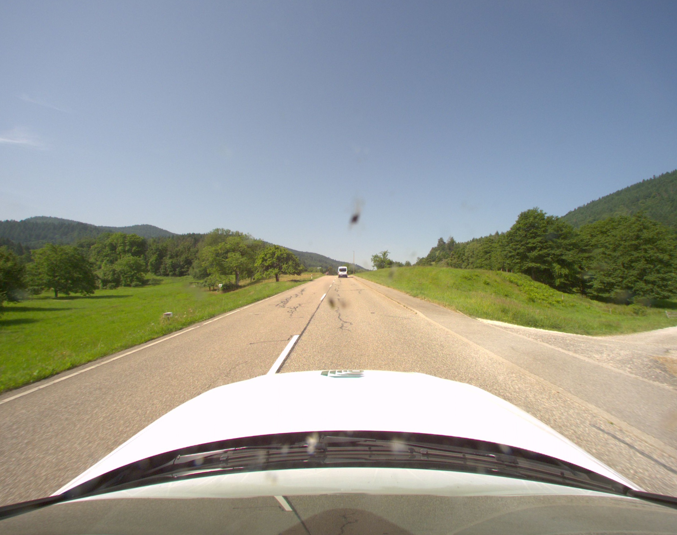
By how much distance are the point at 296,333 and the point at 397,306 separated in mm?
5867

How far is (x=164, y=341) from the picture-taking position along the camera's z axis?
6591mm

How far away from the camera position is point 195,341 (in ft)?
21.2

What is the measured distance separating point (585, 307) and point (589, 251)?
1823 inches

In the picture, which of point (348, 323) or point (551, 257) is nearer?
point (348, 323)

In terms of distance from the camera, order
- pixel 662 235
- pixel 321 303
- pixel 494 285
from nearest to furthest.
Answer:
pixel 321 303
pixel 494 285
pixel 662 235

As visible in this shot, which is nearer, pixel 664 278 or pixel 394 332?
pixel 394 332

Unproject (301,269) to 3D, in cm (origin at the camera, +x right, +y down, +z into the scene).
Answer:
(-587, 36, 4184)

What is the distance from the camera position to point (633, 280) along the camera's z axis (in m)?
49.0

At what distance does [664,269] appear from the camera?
1822 inches

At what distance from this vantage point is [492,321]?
28.1 ft

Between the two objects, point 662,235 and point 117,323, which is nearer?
point 117,323

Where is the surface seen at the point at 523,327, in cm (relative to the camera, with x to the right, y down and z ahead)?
(558, 180, 797)

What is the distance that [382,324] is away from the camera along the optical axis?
25.2 feet

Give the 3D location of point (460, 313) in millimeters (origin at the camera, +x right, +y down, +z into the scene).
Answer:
(4319, 1602, 9369)

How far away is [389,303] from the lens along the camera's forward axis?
40.8 feet

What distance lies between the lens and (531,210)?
63984 mm

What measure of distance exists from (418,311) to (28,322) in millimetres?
42232

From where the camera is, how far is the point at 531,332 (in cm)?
674

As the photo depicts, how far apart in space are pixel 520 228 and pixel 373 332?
66.3m

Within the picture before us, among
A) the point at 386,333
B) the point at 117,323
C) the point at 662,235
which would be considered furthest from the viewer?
the point at 662,235

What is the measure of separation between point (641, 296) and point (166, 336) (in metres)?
74.1

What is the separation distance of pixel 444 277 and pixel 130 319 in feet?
104
